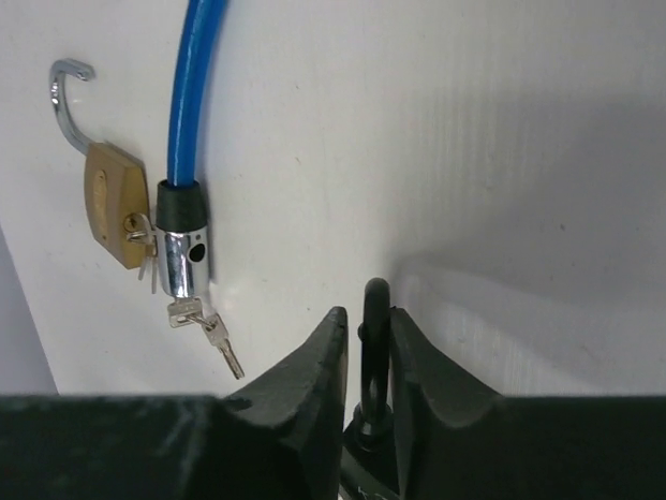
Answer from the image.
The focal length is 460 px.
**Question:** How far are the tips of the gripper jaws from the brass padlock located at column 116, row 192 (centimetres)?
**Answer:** ~19.8 centimeters

